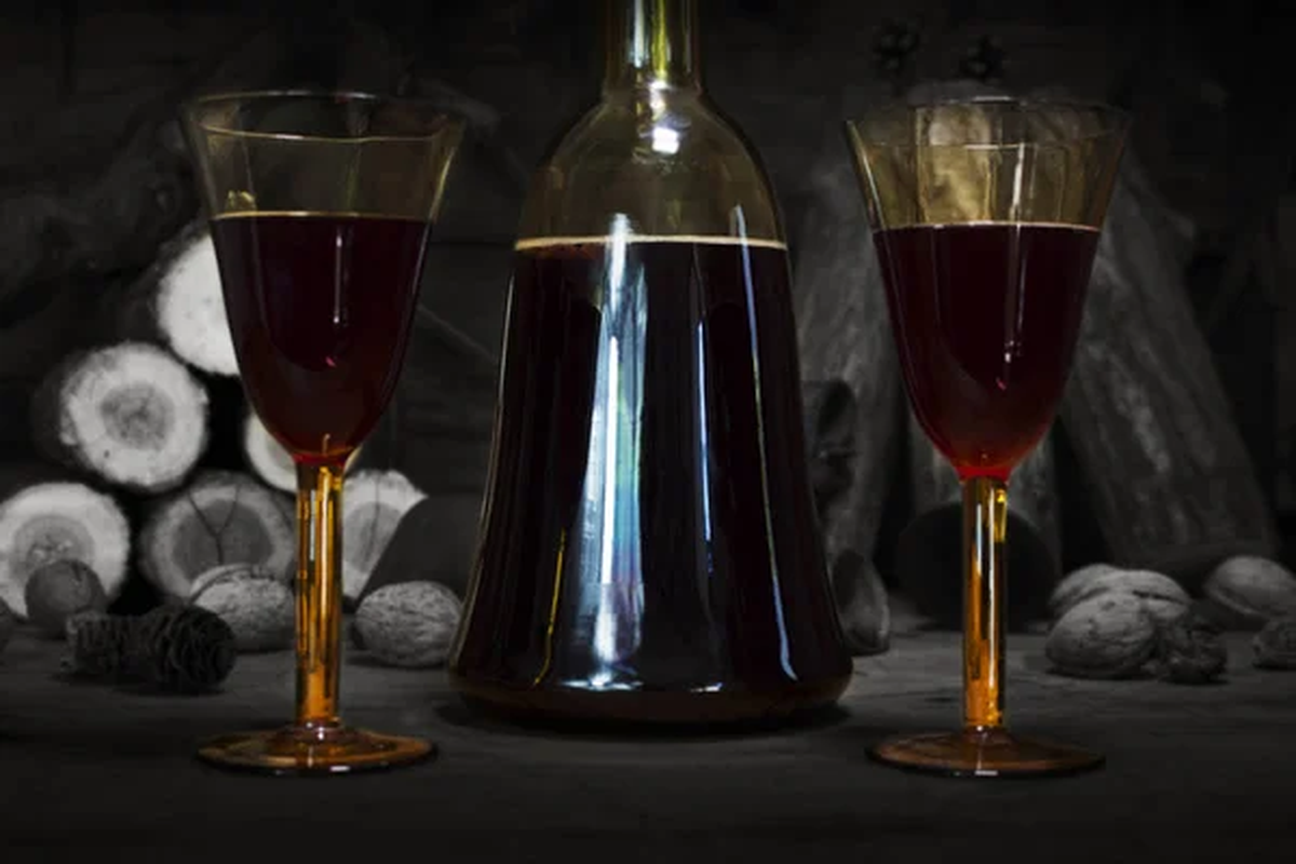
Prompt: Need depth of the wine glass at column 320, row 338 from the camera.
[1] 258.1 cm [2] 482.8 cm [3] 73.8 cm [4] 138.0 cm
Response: [3]

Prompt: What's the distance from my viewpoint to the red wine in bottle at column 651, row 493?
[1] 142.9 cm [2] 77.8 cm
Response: [2]

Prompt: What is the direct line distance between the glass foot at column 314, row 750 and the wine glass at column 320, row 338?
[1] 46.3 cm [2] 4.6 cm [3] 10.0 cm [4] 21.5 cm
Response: [3]

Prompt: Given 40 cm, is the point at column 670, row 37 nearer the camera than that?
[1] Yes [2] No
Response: [2]

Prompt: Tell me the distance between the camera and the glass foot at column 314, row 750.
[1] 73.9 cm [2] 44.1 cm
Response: [1]

